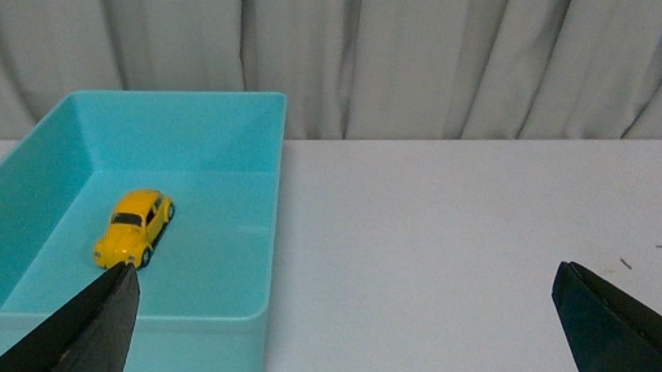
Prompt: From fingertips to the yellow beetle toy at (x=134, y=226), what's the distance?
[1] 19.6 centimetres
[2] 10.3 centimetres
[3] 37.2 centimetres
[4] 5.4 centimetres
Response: [3] 37.2 centimetres

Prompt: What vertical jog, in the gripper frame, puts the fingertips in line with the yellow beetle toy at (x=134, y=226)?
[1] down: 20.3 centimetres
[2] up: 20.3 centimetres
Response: [1] down: 20.3 centimetres

